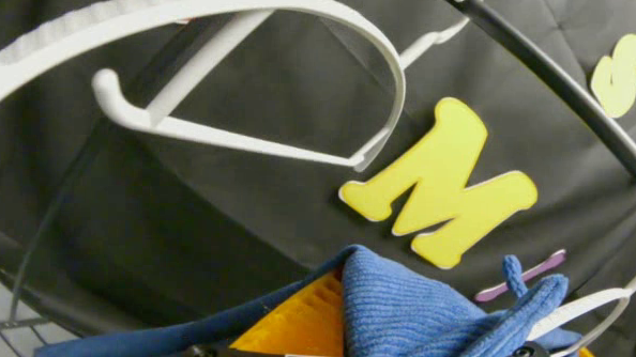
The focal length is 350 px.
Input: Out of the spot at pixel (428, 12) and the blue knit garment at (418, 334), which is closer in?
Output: blue knit garment at (418, 334)
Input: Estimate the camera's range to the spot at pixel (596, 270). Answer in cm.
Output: 72.5
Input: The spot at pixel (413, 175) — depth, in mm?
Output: 506
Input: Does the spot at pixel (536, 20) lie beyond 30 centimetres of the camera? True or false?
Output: True.
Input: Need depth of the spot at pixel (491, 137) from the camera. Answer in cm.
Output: 50.3
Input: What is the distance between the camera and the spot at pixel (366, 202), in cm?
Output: 52.2
